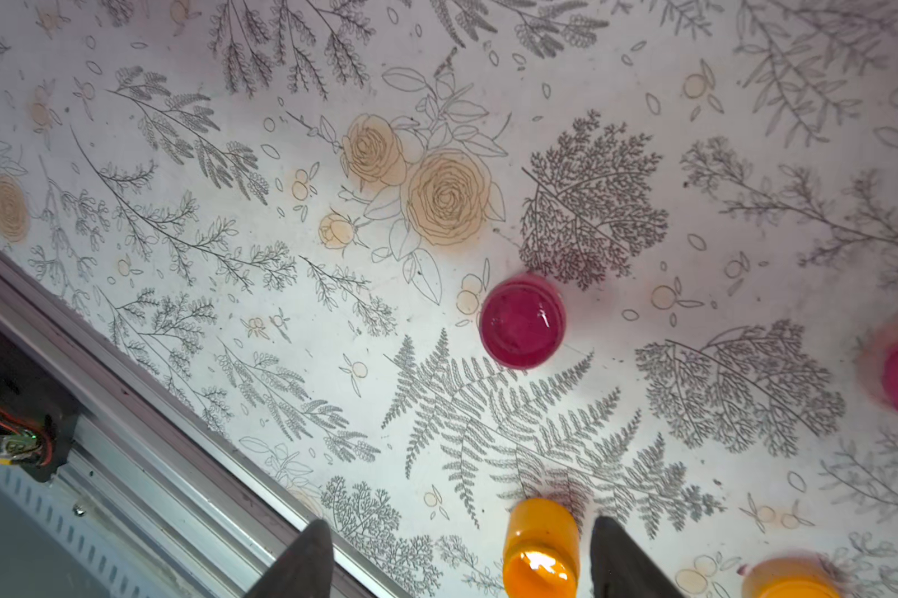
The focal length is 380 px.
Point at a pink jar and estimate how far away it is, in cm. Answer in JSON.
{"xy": [522, 322], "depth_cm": 13.4}
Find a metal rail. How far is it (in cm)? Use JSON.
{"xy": [160, 418], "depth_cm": 22.0}
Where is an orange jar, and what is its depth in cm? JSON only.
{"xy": [542, 560], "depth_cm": 15.3}
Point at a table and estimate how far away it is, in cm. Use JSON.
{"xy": [714, 74], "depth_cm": 13.3}
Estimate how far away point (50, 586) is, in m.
0.27
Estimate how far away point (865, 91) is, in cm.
12.6
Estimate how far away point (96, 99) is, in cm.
18.4
